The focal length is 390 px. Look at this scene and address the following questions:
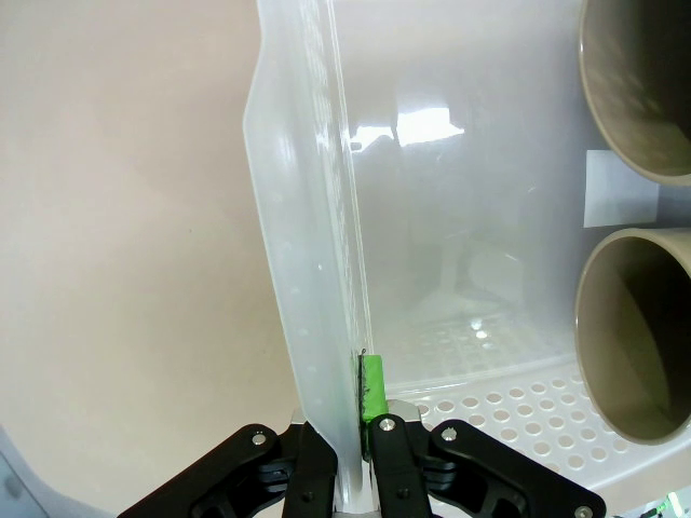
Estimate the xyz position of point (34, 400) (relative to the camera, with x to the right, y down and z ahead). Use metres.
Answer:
(-0.313, 0.137, 0.286)

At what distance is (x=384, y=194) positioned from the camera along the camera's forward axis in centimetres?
18.3

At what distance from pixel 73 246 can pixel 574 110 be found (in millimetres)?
307

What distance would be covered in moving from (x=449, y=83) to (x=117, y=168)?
18.2cm

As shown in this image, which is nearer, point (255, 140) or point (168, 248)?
point (255, 140)

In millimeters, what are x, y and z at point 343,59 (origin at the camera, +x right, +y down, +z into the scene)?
(-1, -93, 161)

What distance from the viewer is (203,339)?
0.736 ft

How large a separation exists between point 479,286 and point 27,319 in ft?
1.119

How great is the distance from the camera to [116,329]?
0.762 feet

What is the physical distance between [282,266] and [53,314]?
0.871ft

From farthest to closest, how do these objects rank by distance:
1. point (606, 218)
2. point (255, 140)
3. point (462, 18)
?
point (606, 218)
point (462, 18)
point (255, 140)

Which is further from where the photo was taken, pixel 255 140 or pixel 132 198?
pixel 132 198

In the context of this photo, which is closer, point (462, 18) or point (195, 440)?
point (462, 18)

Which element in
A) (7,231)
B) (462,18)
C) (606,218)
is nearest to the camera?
(462,18)

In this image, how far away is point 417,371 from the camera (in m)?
0.218

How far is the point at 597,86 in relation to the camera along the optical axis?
0.481 ft

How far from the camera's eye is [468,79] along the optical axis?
0.160 m

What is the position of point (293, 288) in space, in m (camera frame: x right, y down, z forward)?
(-0.011, 0.005, 0.082)

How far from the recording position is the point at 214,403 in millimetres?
243

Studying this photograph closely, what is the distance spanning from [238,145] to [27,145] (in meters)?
0.163

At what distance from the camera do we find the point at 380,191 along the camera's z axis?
0.600ft

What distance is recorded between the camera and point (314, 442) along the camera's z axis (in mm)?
92

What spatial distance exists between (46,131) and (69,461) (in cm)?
35.0
